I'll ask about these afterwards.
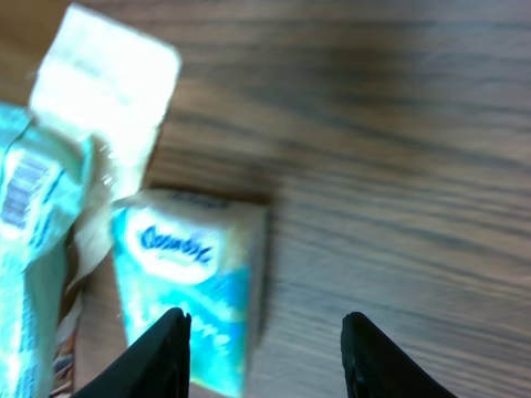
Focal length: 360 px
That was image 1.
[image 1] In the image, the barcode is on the left.
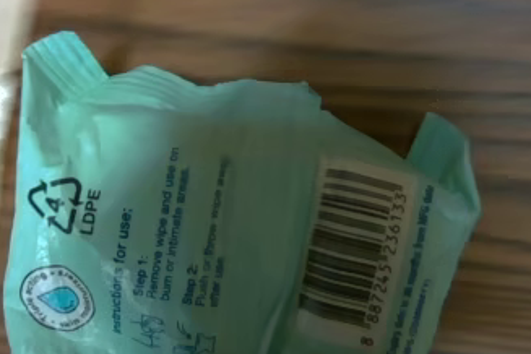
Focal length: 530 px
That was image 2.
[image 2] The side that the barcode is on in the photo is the right.
